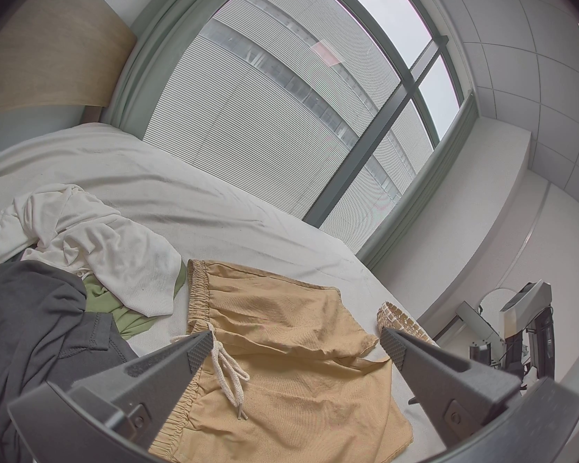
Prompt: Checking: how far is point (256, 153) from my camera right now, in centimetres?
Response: about 111 centimetres

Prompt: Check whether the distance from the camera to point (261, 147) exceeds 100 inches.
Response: no

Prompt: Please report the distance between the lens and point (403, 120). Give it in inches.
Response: about 52 inches

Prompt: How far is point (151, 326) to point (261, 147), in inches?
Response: about 45 inches

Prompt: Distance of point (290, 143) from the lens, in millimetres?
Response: about 1168 millimetres

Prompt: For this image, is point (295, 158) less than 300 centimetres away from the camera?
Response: yes

